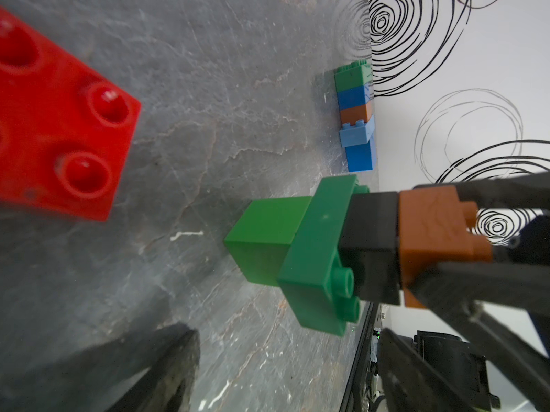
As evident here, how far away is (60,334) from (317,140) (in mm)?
208

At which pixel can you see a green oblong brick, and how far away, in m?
(320, 256), 0.083 m

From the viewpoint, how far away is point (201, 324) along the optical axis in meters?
0.102

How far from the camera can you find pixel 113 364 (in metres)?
0.074

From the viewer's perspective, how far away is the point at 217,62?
11.5 centimetres

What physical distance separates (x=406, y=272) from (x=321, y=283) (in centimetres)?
2.9

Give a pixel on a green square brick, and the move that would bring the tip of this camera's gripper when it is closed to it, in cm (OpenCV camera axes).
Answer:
[266, 242], offset (-0.9, -3.6, 1.0)

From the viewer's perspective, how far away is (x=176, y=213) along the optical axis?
0.094 metres

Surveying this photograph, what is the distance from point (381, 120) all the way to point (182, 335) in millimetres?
613

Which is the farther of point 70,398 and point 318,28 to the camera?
point 318,28

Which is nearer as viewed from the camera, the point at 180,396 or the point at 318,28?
the point at 180,396

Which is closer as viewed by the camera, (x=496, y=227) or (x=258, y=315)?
(x=258, y=315)

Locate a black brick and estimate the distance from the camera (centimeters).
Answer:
(369, 246), 8.0 centimeters

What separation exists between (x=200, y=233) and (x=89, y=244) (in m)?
0.040

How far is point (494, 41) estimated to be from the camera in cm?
43.5

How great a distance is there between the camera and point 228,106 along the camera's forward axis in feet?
0.394

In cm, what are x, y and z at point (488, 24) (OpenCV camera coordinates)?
(42.0, -33.5, 43.4)

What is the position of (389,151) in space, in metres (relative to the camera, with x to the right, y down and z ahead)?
(0.291, -0.130, 0.571)

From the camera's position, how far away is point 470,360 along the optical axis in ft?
0.927

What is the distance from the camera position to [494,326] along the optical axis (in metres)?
0.069
